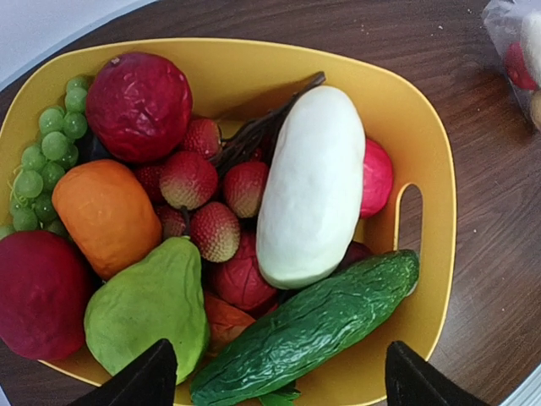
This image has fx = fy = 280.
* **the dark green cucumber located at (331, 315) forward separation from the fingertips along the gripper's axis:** 4.0 cm.
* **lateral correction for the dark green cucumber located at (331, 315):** Right by 2.6 cm.
